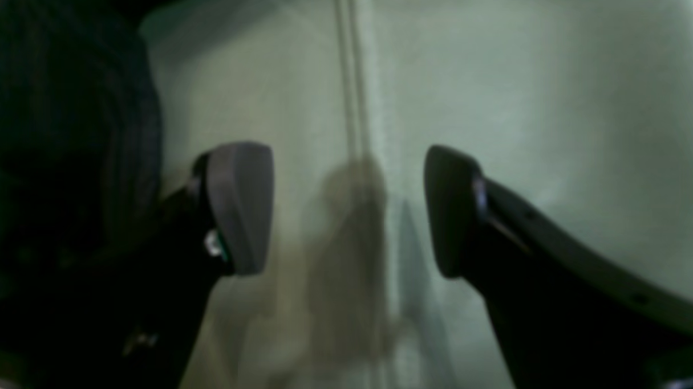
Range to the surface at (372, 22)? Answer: About 15.0 centimeters.
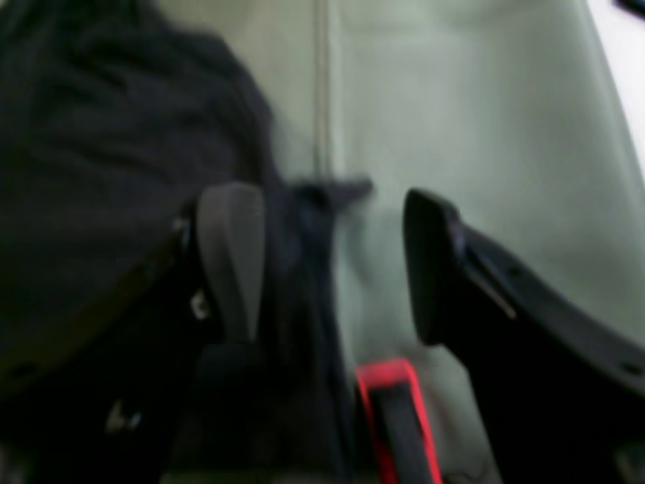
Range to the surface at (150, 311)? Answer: About 7.2 centimeters.
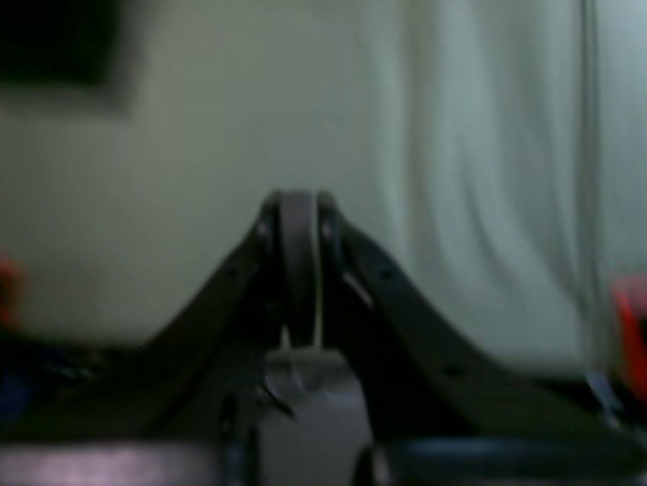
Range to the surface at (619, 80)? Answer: About 25.6 centimeters.
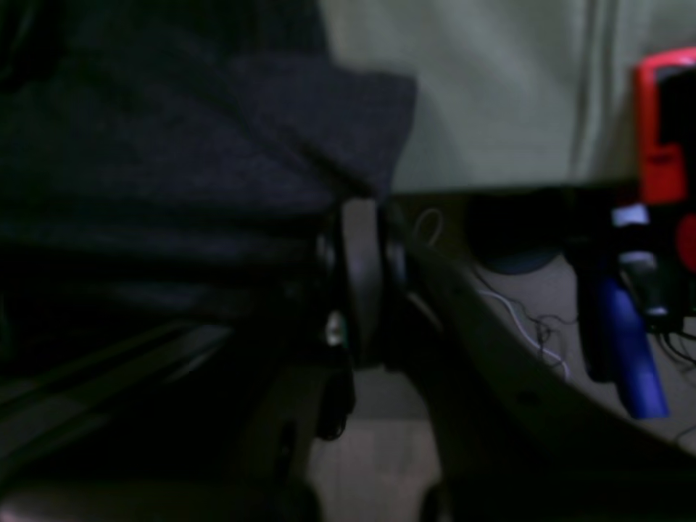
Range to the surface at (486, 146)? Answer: About 16.2 centimeters.
